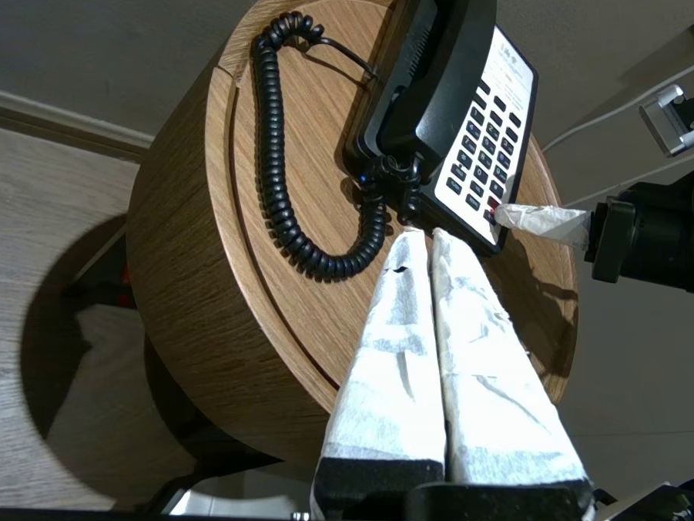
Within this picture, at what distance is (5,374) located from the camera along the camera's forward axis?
0.782 metres

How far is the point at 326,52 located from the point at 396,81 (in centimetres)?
5.7

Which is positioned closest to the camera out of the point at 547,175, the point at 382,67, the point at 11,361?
the point at 382,67

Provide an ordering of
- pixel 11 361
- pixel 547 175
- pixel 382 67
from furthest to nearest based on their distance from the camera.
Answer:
pixel 11 361 > pixel 547 175 > pixel 382 67

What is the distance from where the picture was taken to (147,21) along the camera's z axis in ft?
2.172

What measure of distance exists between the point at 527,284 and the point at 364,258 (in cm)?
22.2

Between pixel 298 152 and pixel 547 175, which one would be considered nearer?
pixel 298 152

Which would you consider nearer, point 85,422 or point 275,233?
point 275,233

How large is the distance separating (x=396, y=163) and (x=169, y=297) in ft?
0.579

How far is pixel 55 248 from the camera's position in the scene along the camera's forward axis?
868 mm

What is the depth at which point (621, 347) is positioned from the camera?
1015 millimetres

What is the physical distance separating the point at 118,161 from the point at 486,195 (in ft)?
2.590

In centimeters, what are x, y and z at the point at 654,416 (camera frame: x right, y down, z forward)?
(62.2, 31.5, 94.7)

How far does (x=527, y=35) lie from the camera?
2.066ft

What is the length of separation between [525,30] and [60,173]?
30.88 inches

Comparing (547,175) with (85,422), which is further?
(85,422)

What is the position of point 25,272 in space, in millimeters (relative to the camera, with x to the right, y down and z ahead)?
(-509, 20, 832)

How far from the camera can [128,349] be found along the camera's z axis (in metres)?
0.896

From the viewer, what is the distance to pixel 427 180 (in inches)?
13.72

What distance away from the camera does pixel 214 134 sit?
0.959ft

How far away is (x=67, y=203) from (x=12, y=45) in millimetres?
275

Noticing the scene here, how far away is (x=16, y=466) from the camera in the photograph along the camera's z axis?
2.504 feet

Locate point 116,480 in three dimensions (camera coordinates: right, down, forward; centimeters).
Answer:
(-37.5, 36.3, 83.7)
